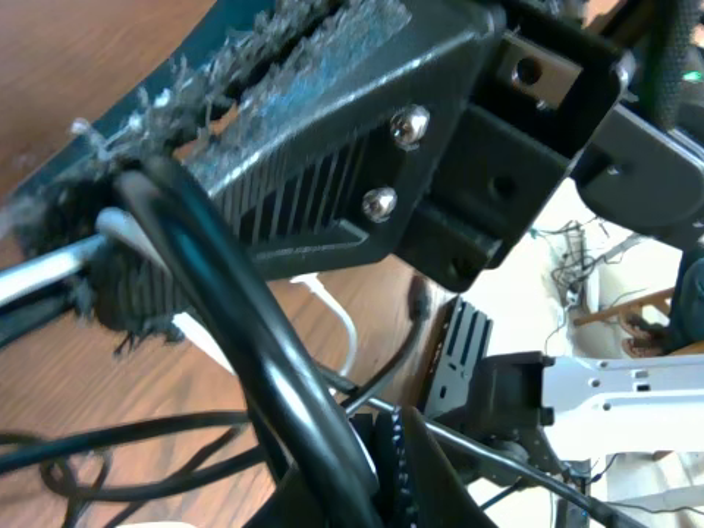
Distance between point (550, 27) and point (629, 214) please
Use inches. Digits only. 4.2
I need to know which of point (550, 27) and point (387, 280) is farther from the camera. point (387, 280)
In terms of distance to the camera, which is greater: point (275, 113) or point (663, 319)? point (663, 319)
